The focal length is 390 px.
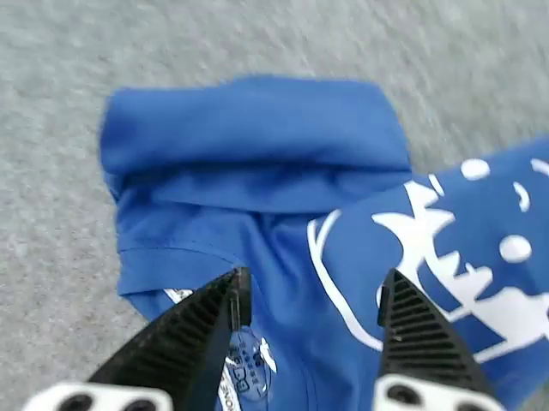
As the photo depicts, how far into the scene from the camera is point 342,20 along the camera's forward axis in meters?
0.190

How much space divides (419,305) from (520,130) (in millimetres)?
132

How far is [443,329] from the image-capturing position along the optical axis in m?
0.093

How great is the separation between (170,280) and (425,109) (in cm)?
14.4

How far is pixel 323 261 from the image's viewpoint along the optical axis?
6.23 inches

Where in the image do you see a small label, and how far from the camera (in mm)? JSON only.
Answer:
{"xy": [244, 360], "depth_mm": 168}

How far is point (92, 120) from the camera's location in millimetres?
187

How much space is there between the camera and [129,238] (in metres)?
0.179

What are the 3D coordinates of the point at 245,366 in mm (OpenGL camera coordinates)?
(-9, -71, -168)

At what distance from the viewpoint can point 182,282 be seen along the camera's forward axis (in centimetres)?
17.4

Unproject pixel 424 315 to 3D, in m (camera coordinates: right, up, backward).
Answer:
(0.040, -0.029, -0.099)

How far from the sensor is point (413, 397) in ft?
0.236

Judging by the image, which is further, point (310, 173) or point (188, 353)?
point (310, 173)

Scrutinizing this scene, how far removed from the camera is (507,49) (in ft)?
0.619

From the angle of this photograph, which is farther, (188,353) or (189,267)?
(189,267)

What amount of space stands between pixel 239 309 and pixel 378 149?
0.302ft

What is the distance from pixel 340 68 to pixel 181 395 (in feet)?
0.525
